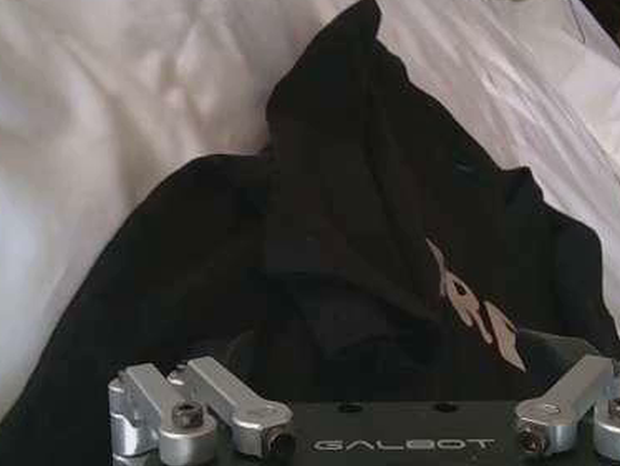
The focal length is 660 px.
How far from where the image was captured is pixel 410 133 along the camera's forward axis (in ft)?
1.536

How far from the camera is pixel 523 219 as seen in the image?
53.9 cm

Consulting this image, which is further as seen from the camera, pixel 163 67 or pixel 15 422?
pixel 163 67

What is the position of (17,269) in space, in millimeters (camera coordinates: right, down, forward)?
(-83, 10, 192)

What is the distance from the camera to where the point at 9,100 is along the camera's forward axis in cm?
22.5

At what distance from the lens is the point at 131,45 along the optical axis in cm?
31.4

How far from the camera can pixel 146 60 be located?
12.39 inches

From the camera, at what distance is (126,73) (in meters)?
0.296

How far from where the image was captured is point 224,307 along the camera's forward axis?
229 mm

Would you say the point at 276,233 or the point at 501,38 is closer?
the point at 276,233

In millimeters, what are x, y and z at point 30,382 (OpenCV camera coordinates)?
(-72, 38, 175)

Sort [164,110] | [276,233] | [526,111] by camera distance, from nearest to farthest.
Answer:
[276,233] → [164,110] → [526,111]

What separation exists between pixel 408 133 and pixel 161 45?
20.2cm

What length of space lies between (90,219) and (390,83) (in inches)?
12.06

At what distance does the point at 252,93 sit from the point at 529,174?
1.049 feet

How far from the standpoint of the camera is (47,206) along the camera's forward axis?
0.689 feet

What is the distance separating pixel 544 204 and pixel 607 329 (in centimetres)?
14.0

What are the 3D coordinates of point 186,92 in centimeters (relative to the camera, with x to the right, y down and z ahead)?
(-6.0, -6.8, 31.7)

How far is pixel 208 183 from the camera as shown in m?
0.257

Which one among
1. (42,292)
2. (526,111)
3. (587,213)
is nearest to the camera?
(42,292)

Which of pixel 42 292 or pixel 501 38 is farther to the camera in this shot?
pixel 501 38

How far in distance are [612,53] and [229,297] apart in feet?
4.732

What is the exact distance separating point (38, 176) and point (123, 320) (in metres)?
0.056
